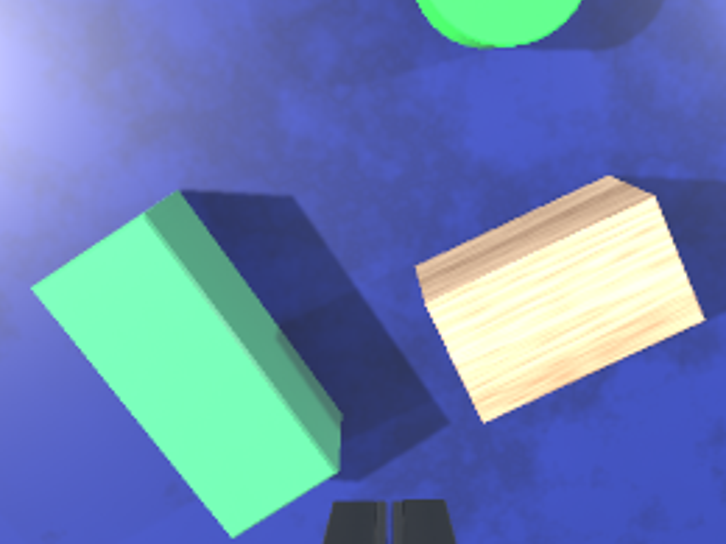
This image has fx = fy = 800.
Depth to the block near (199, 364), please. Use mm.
263 mm
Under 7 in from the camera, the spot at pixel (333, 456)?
no
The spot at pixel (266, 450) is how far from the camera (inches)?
10.6 in
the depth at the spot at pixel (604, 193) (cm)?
27.5 cm
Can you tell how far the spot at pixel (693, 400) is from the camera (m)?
0.319 m
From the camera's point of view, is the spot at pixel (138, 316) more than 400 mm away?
no
